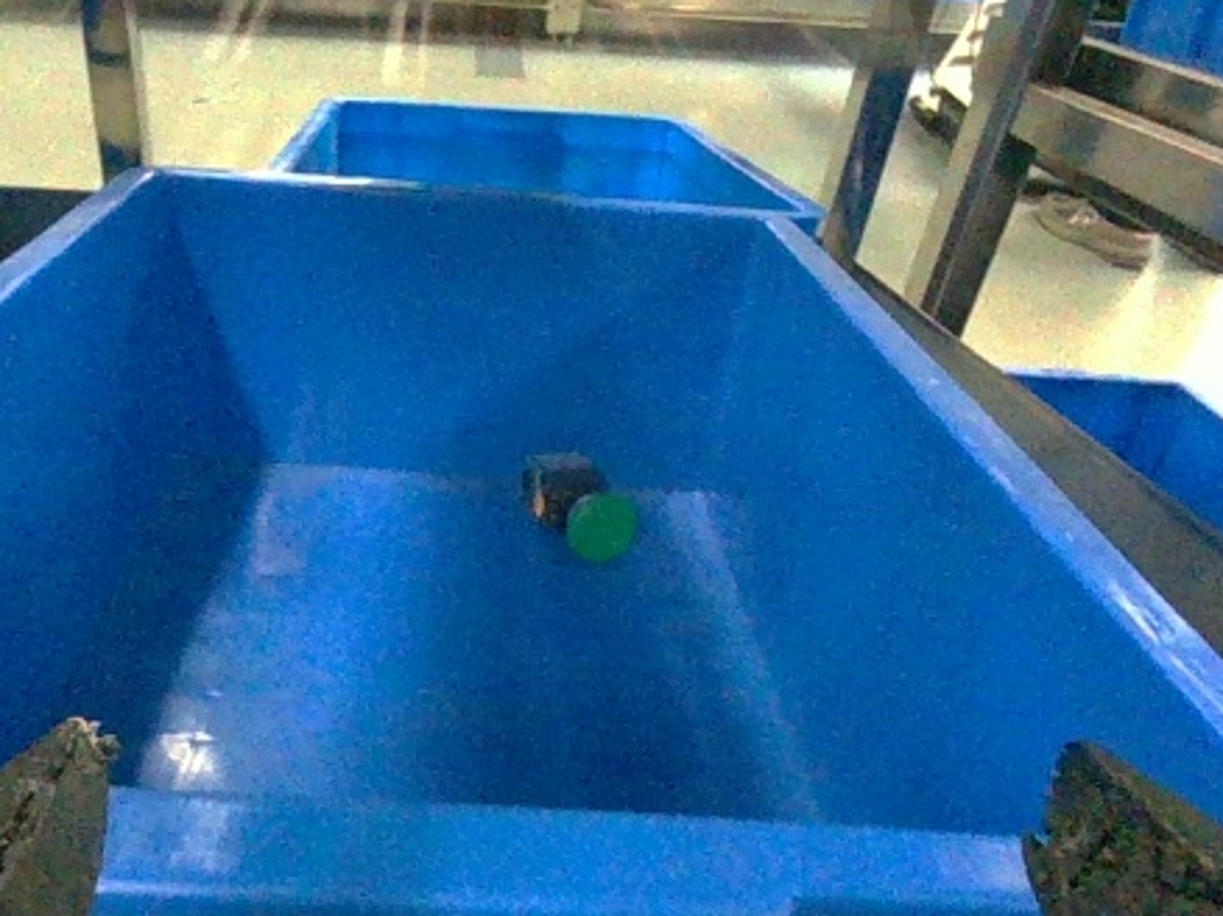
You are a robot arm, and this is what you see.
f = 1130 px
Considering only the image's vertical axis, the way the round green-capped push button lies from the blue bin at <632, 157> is down.
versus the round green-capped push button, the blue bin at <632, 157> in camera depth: farther
